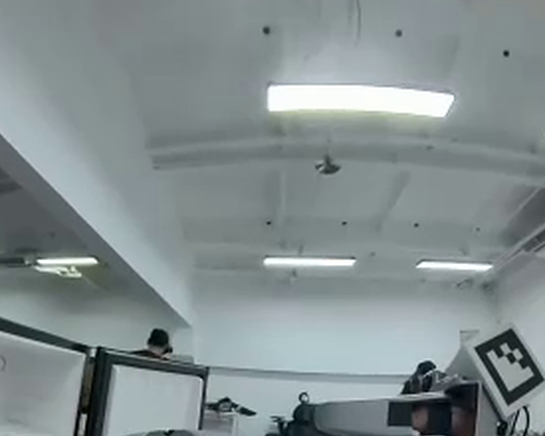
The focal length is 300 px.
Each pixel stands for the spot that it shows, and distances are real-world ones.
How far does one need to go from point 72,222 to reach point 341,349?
4668 mm

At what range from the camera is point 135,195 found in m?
2.713

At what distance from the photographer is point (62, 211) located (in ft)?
5.280

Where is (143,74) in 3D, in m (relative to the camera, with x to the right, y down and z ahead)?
(-1.046, -1.333, 2.476)

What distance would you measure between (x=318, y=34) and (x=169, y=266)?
2.994 m

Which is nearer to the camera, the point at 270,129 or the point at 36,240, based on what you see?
the point at 270,129

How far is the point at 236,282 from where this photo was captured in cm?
531.7

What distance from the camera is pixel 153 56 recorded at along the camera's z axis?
7.761ft

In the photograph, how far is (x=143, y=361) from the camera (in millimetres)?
635

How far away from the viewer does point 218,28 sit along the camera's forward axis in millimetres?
2296

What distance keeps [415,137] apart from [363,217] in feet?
4.877

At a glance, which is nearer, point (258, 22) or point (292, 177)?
point (258, 22)

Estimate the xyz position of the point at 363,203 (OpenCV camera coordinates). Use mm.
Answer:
(1199, -210, 4187)

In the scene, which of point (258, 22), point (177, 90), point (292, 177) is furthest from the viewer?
point (292, 177)

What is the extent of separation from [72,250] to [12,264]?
1176mm

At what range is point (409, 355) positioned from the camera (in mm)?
5049

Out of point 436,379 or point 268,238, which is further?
point 268,238

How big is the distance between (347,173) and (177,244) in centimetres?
236.5

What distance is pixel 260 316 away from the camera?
5.057 meters

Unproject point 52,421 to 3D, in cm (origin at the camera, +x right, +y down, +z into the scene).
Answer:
(-45.5, 43.7, 42.9)

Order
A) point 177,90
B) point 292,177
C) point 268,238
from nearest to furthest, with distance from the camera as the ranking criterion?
point 177,90 → point 292,177 → point 268,238

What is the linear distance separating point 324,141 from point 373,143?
19.92 inches

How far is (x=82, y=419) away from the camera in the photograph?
1.523ft
